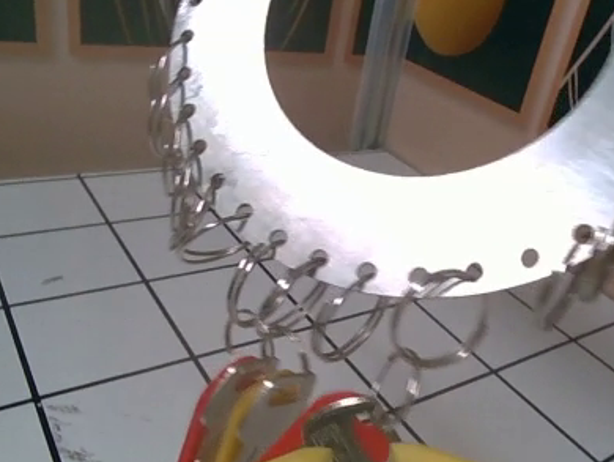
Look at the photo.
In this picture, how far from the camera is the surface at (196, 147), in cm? 15.6
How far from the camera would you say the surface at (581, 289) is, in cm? 12.4
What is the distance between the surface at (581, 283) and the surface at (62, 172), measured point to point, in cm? 68.2
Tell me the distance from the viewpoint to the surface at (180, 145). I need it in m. 0.158
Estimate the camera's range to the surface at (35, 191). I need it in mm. 610
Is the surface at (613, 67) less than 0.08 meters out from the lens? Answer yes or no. no
